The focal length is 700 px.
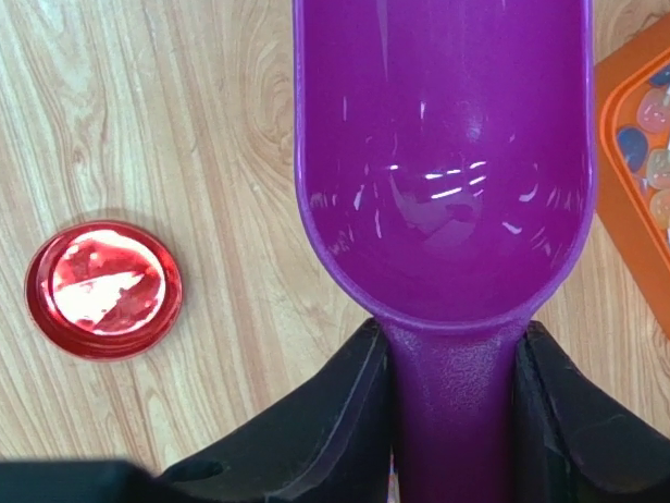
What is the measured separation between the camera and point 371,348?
12.2 centimetres

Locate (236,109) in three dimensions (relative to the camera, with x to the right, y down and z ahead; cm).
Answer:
(-4.4, -6.5, 33.5)

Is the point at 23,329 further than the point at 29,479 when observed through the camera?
Yes

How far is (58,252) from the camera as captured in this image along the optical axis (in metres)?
0.33

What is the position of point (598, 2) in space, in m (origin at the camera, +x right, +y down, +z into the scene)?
(0.136, -0.129, 0.347)

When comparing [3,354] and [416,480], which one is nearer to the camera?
[416,480]

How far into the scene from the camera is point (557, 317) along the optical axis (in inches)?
15.09

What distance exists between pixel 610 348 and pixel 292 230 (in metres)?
0.20

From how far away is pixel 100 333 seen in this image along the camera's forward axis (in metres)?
0.34

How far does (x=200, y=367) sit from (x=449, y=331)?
0.872ft

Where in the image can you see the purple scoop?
(441, 110)

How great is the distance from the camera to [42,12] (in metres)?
0.32

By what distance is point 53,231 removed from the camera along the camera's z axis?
1.103ft

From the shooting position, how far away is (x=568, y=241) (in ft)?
0.38

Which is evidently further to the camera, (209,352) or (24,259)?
(209,352)

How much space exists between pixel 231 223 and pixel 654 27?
0.781ft

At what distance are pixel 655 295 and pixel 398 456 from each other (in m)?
0.30

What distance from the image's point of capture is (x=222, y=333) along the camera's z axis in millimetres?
358
